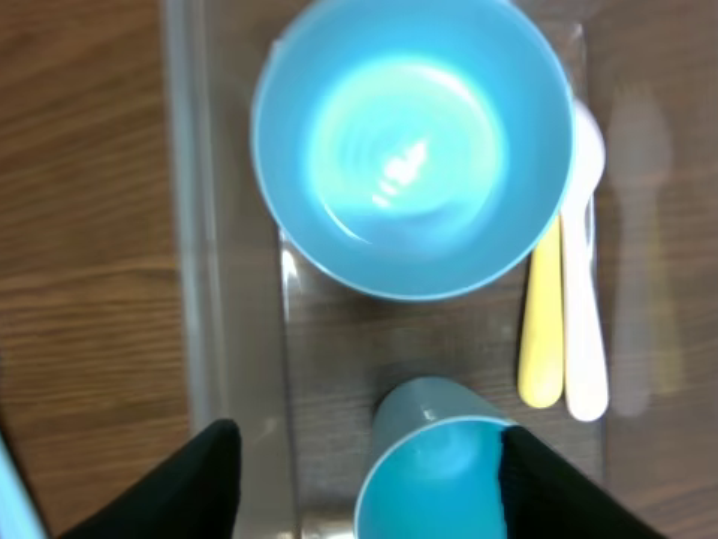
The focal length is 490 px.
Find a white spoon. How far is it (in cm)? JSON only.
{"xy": [585, 300], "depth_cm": 23.9}
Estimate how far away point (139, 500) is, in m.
0.063
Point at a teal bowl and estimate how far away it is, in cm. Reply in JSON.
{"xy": [409, 142], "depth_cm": 22.8}
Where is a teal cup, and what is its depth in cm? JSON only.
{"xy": [434, 472], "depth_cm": 23.0}
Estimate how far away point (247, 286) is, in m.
0.245
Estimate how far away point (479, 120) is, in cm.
22.6
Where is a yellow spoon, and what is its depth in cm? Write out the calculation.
Position in the image: (539, 337)
Edges: (524, 312), (563, 312)
Apparent size = 563 − 524 = 39 px
True size ≈ 1.9 cm
Distance = focal length × true size / apparent size = 490 × 1.9 / 39 = 23.9 cm
